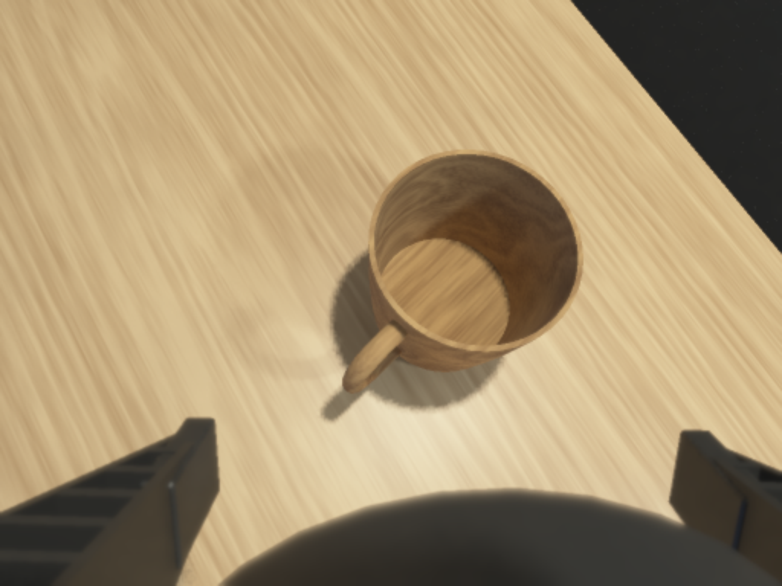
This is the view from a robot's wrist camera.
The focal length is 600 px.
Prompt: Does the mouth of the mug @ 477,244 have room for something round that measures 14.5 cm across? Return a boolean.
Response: False

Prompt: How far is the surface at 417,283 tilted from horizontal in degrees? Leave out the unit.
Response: 0

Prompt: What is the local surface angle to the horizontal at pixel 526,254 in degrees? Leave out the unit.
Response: 84

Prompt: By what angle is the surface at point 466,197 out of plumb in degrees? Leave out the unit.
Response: 5

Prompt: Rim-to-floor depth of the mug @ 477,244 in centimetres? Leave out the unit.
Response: 8.2

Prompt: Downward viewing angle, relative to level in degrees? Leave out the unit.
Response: 71

